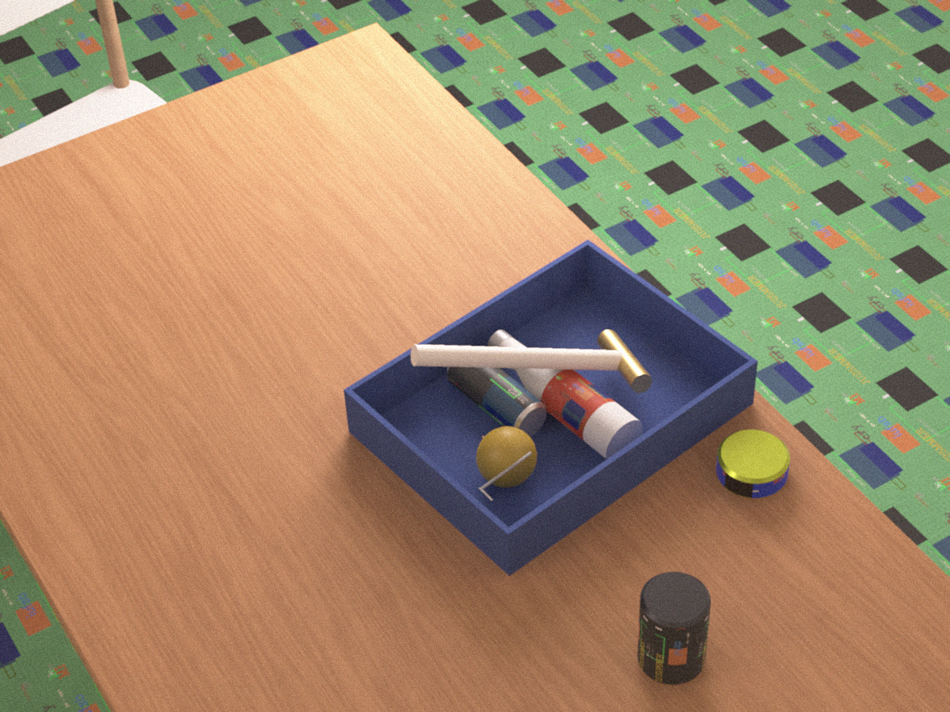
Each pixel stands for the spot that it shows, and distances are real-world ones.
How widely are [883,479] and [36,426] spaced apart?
4.881ft

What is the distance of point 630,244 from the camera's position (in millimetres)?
3519

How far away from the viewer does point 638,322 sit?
2.35 metres

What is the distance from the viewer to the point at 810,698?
1939mm

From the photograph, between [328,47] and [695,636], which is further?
[328,47]

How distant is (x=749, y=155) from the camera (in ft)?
12.13

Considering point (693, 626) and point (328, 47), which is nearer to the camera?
point (693, 626)

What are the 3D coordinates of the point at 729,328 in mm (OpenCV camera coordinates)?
(469, -50, 3347)

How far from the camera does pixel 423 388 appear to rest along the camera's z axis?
2.28 metres

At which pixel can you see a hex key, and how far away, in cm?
[499,475], 210.2 cm

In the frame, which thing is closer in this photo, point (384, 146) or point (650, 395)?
point (650, 395)

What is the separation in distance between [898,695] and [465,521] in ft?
1.69

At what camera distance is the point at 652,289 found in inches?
89.98

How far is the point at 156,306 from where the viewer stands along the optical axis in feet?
7.89

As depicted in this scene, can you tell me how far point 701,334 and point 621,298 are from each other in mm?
146

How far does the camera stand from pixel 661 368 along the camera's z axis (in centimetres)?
228.8

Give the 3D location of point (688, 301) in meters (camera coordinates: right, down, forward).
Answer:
(0.399, -0.101, 3.402)

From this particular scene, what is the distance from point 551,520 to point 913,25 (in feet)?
7.57
